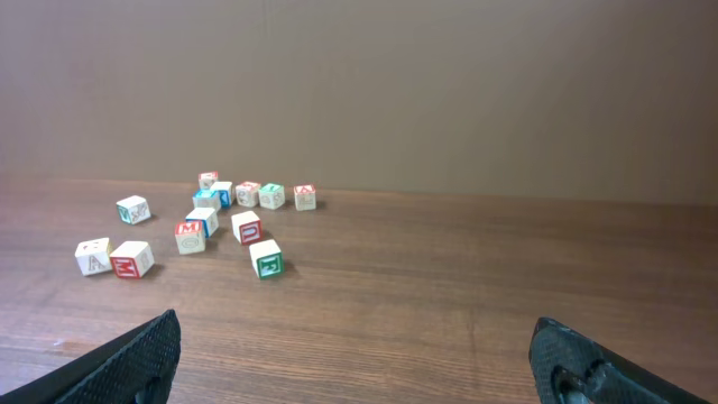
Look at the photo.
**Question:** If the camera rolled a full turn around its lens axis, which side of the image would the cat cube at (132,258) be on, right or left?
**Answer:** Left

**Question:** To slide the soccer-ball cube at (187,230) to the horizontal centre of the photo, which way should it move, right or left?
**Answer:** Right

